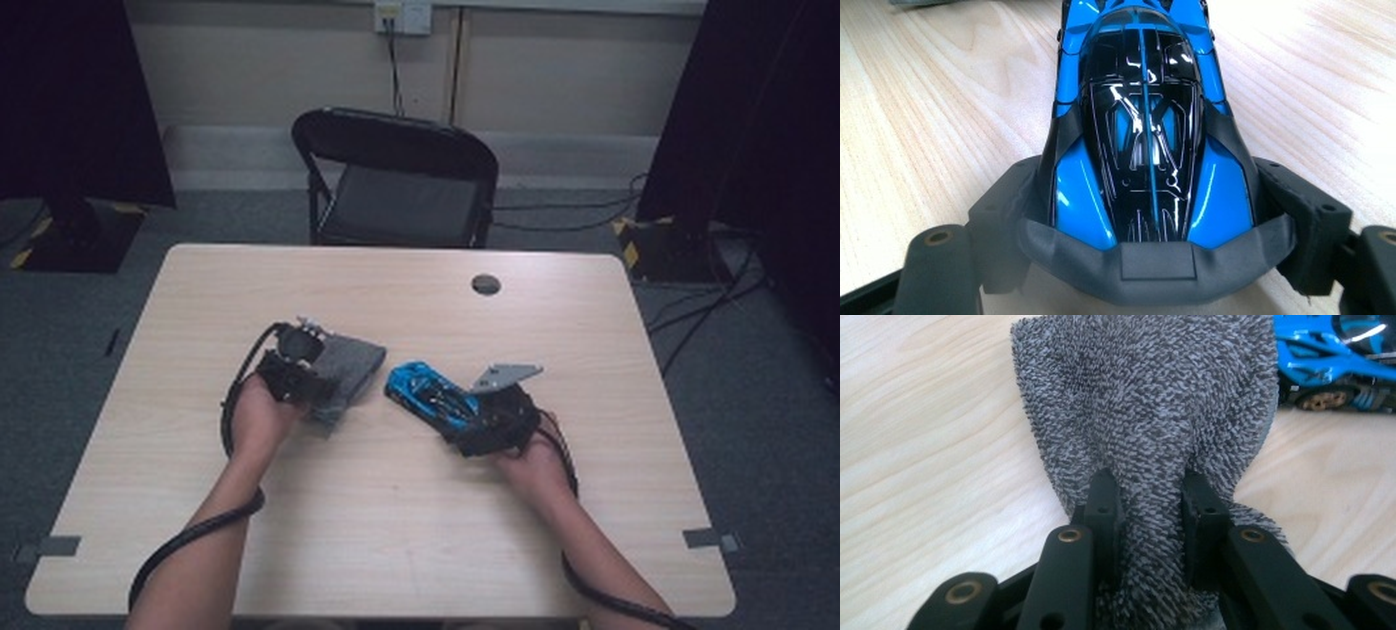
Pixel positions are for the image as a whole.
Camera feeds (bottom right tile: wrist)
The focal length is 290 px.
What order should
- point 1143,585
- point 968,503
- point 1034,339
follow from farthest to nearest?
point 968,503
point 1034,339
point 1143,585

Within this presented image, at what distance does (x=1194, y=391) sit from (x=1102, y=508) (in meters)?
0.05

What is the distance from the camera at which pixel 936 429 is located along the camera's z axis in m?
0.14

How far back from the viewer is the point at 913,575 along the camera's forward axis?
121 mm

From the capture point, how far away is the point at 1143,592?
0.08m

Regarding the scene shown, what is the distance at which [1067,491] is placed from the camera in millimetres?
99

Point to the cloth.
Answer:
(1142, 399)

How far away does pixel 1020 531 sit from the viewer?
0.416 ft

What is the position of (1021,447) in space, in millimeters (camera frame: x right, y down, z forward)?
(-46, -12, 136)

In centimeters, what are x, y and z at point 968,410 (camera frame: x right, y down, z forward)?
(-7.4, -3.1, 14.0)

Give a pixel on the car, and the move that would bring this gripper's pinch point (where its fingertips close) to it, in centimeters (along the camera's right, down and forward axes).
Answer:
(1324, 354), offset (8.3, -6.0, 1.2)

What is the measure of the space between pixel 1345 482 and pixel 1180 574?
10.9 centimetres

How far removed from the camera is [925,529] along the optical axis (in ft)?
0.41

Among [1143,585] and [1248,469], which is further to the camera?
[1248,469]

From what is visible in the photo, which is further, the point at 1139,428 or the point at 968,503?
the point at 968,503

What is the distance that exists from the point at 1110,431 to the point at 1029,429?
6.1cm

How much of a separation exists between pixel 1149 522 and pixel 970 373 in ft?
0.41

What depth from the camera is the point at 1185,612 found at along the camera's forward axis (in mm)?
79

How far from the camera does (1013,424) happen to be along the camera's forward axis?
139 mm
